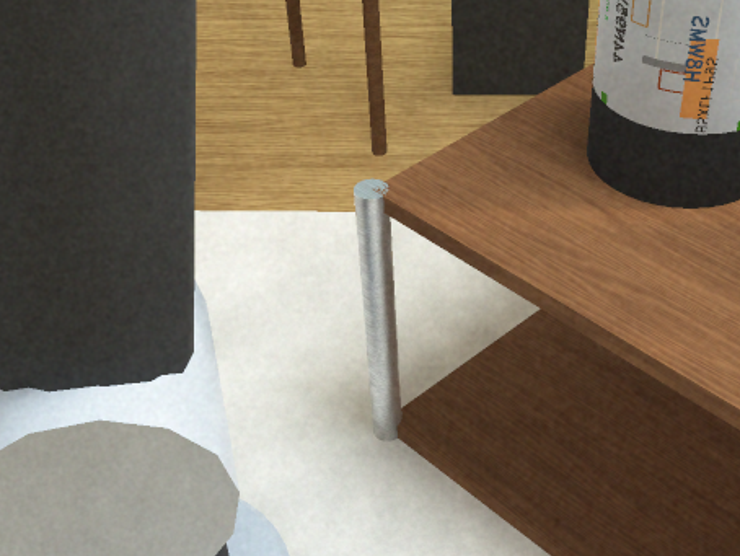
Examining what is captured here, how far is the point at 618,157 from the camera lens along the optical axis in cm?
50.7

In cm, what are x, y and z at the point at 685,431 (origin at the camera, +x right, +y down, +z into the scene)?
(17.6, 8.5, 61.1)

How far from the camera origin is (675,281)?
0.47m

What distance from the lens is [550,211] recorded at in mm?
509

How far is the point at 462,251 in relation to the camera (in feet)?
1.63

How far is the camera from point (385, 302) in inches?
22.28

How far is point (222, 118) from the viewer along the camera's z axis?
2185 mm

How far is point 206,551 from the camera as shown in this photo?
427 mm

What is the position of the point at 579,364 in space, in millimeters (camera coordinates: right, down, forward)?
(125, 51, 656)

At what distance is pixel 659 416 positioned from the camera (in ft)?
2.04

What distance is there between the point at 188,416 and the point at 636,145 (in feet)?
0.77

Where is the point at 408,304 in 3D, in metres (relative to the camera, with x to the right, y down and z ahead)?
(0.025, 0.017, 0.723)

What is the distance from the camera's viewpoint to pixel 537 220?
504 millimetres
